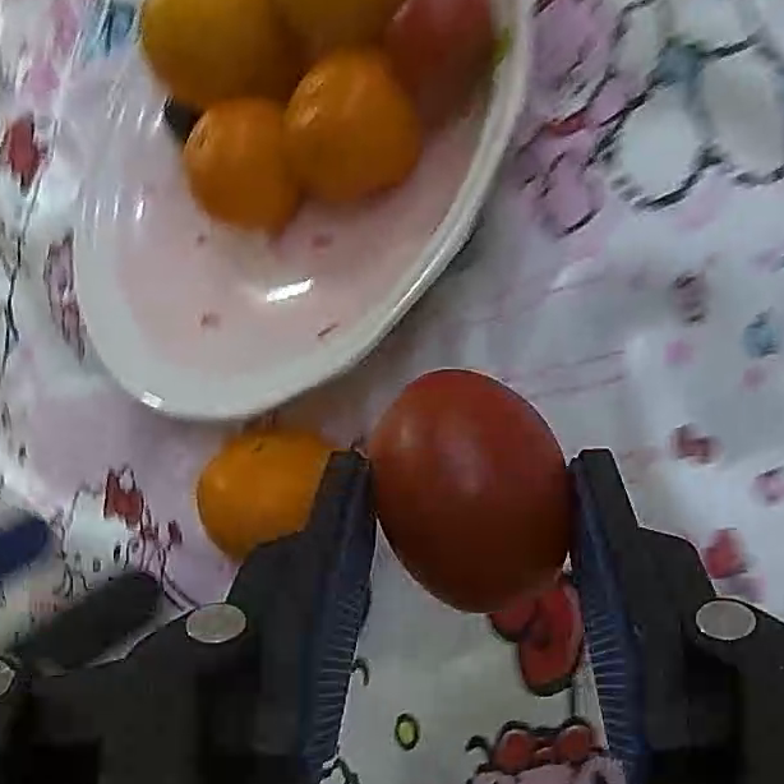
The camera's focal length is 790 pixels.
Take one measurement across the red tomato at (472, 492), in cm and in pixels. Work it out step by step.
Real span ≈ 3.7 cm
Edges: (416, 379), (524, 595)
Span in pixels = √((524 - 416)² + (595 - 379)²) = 241 px
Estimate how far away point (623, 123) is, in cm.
18.9
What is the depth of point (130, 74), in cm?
29.9
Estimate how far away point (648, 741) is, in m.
0.063
